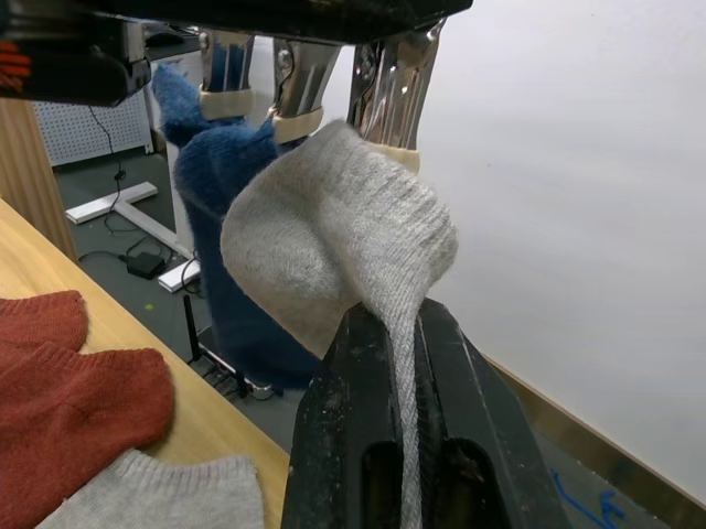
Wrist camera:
1. distance the spot at x=40, y=468 and the grey sock at x=337, y=236
Roughly 210 millimeters.
2. What's the camera's distance to the grey sock at x=337, y=236?
87 millimeters.
3. So how far away from us is the spot at x=337, y=194 in this picture?
Maybe 89 millimeters.
